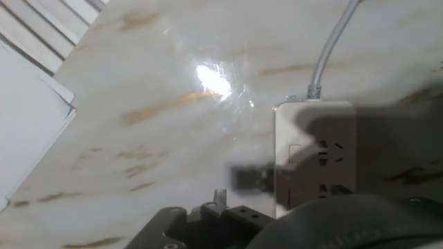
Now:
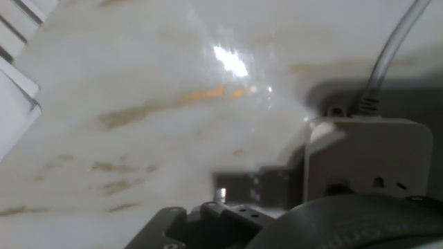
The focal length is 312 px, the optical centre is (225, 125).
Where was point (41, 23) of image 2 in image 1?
[75, 45]
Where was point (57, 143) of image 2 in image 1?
[89, 138]
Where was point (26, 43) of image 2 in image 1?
[64, 61]
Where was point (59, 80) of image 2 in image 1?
[90, 89]
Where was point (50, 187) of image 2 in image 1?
[83, 174]
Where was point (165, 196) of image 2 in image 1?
[174, 176]
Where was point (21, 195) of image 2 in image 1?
[59, 182]
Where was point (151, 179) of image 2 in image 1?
[164, 163]
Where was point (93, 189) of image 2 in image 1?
[117, 174]
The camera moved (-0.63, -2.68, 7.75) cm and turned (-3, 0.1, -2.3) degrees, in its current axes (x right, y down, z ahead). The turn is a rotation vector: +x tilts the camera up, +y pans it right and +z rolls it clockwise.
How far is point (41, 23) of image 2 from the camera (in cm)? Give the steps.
In image 1: (75, 45)
Lens distortion: small
With the camera's turn undone = (75, 45) rotated by (3, -0.1, 2.3) degrees = (76, 21)
Shift in x = 76 − 41 = 35 px
Pixels from centre = 76 − 225 = -149 px
Depth = (focal length × move right − pixels from centre × move ahead) / shift = (312 × (-0.63) − (-149) × 7.75) / 35 = (-196.56 − (-1154.75)) / 35 = 958.19 / 35 = 27.4 cm
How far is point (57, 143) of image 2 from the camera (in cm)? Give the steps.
In image 1: (89, 138)
Lens distortion: small
With the camera's turn undone = (89, 138) rotated by (3, -0.1, 2.3) degrees = (88, 116)
Shift in x = 88 − 57 = 31 px
Pixels from centre = 88 − 225 = -137 px
Depth = (focal length × move right − pixels from centre × move ahead) / shift = (312 × (-0.63) − (-137) × 7.75) / 31 = (-196.56 − (-1061.75)) / 31 = 865.19 / 31 = 27.9 cm
